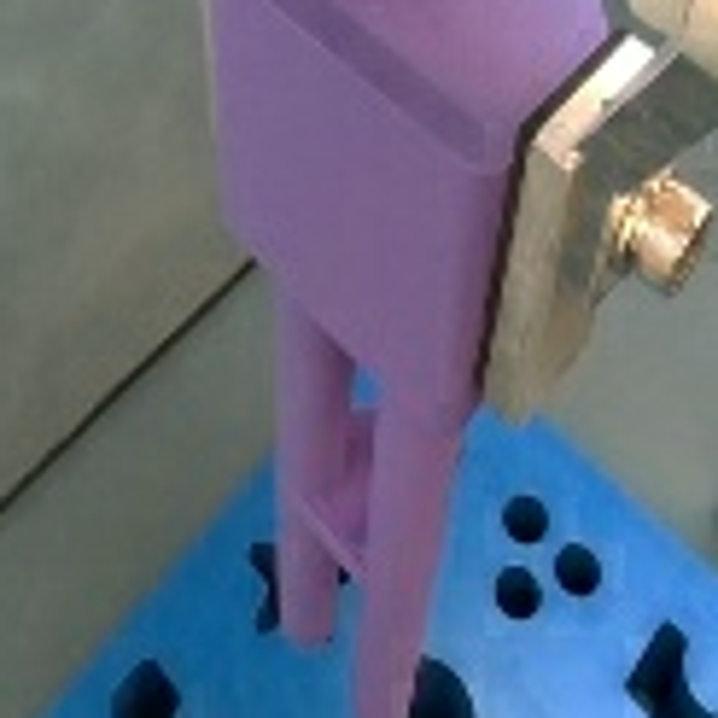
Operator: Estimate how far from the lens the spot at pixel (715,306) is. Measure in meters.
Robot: The camera is 0.500 meters from the spot at pixel (715,306).
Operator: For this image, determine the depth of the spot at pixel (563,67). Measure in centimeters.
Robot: Looks like 13.5 centimeters.
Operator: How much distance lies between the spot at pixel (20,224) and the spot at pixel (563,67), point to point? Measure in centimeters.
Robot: Straight line: 34.7 centimeters.
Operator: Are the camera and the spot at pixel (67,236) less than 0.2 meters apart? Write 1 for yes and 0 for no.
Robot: 0
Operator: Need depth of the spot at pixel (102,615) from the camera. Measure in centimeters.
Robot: It's about 41.2 centimeters away.
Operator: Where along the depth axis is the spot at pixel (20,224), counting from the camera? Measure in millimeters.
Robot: 426 millimeters or so.
